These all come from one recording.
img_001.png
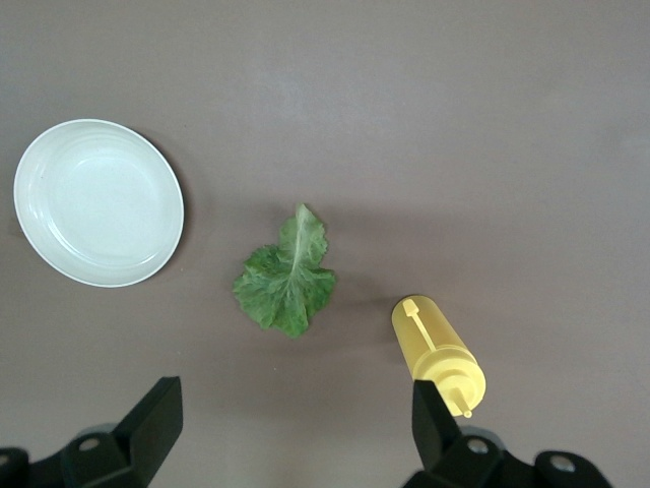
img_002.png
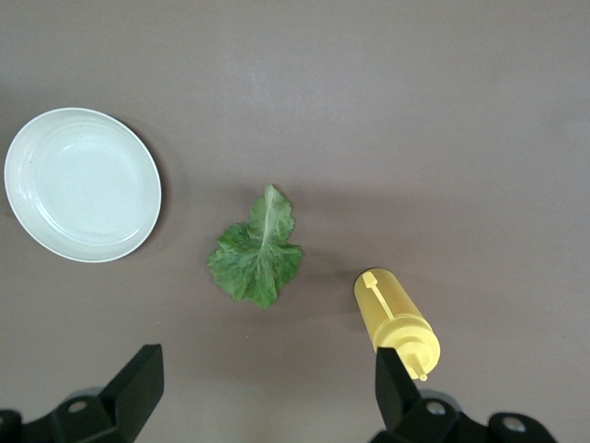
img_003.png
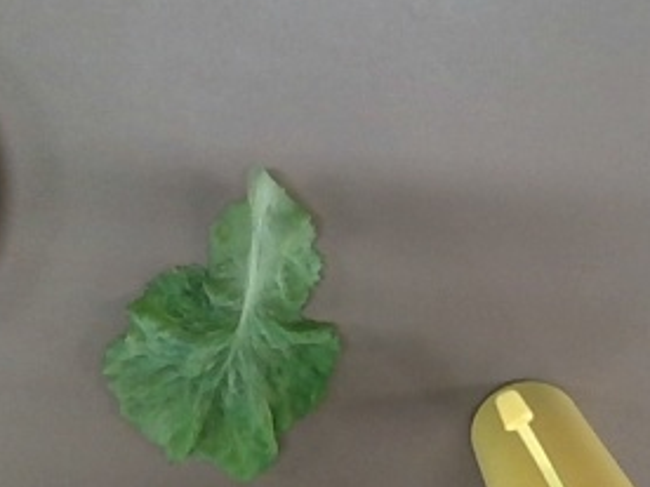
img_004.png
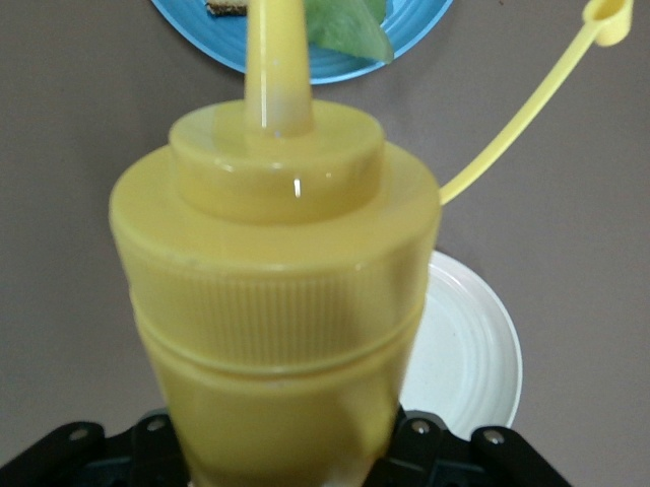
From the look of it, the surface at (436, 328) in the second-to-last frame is 50 cm from the camera.
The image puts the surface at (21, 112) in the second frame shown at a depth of 46 cm.
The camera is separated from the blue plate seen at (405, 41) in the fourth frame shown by 23 cm.
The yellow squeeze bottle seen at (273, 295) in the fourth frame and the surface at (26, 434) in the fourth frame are 33 cm apart.
